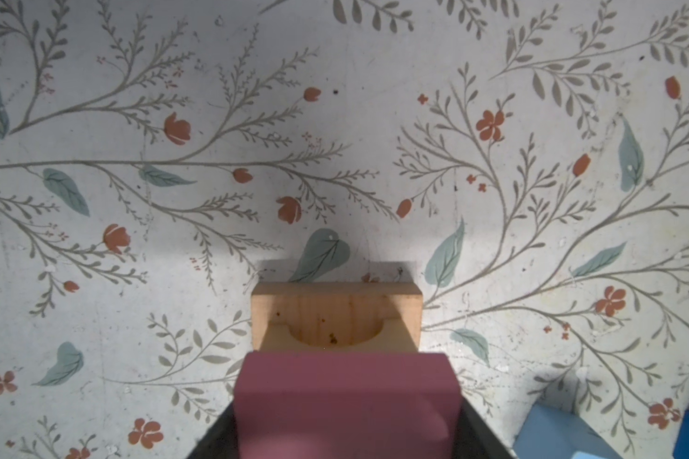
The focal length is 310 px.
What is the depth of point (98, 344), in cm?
14.8
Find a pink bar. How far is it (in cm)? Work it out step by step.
Position in the image: (329, 411)
Endpoints: (234, 411), (459, 410)
Size in the image = √((459 - 234)² + (411 - 410)²) = 225 px
Actual size ≈ 5.9 cm
Distance = focal length · actual size / size in the image = 310 · 5.9 / 225 = 8.1 cm
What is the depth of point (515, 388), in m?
0.166
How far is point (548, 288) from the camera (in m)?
0.157
